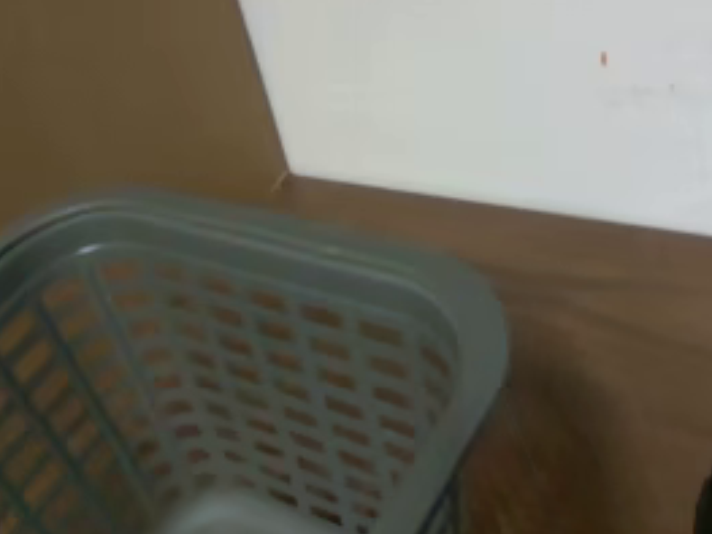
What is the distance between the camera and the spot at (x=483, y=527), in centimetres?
61.2 centimetres
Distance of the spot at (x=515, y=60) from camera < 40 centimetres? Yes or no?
No
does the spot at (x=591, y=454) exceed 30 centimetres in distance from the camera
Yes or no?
Yes
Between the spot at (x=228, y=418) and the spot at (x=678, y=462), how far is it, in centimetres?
30.6 centimetres
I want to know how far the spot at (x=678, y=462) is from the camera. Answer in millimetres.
617 millimetres
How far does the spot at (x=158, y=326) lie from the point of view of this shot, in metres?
0.532 metres
